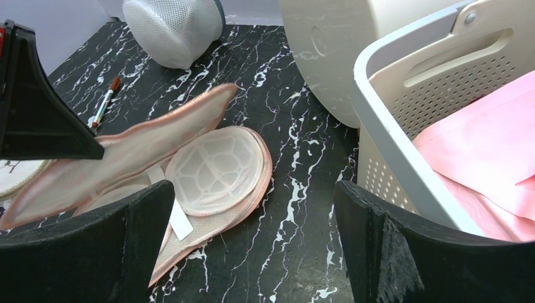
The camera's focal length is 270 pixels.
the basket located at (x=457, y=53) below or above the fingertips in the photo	above
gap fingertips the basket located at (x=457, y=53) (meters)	0.25
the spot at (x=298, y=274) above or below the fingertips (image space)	below
